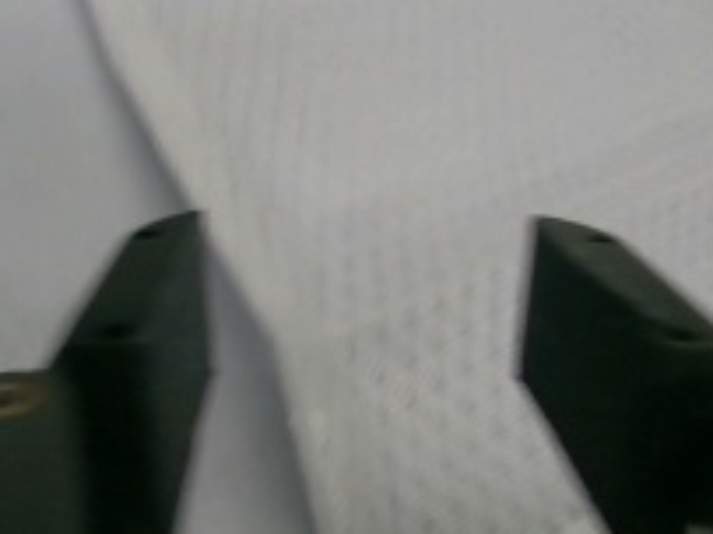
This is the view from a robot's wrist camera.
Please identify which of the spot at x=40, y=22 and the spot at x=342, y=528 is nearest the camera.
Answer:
spot at x=342, y=528
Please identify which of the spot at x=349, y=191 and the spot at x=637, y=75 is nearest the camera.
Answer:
spot at x=349, y=191
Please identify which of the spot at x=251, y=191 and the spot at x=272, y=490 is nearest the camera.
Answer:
spot at x=272, y=490
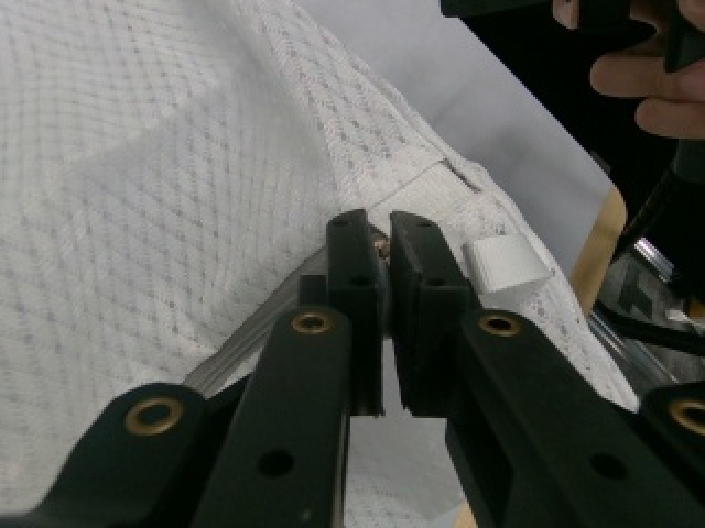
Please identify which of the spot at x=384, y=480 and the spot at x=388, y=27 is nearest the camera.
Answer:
spot at x=384, y=480
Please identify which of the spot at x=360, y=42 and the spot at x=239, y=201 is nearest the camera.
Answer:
spot at x=239, y=201
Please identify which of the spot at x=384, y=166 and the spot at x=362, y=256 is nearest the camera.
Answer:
spot at x=362, y=256
